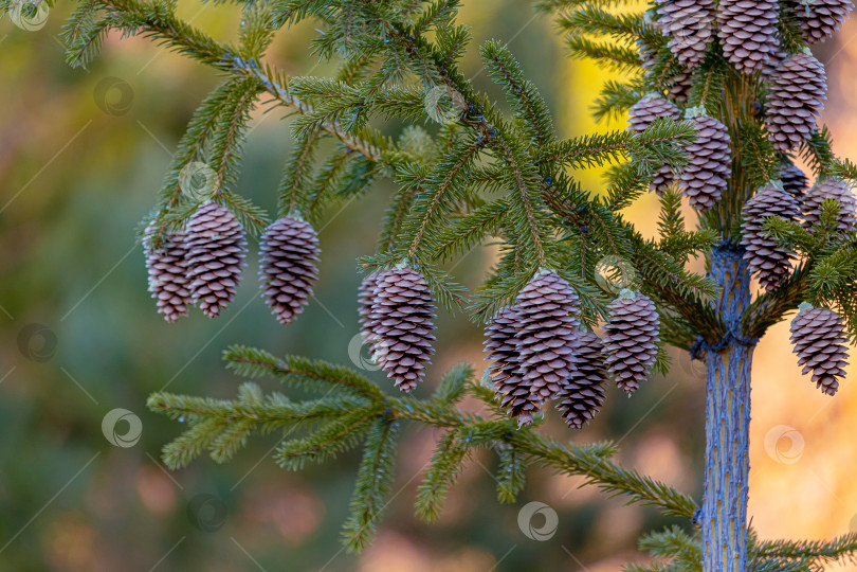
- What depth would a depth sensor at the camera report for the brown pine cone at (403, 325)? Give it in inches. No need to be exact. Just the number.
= 17
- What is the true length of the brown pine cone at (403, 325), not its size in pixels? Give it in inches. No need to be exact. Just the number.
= 2
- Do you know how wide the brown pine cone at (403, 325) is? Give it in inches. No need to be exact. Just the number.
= 1
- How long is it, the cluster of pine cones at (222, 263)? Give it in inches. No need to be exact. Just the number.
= 3
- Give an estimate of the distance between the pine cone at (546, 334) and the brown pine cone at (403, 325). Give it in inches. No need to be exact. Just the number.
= 2
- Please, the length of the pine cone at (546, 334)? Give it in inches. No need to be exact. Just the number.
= 2
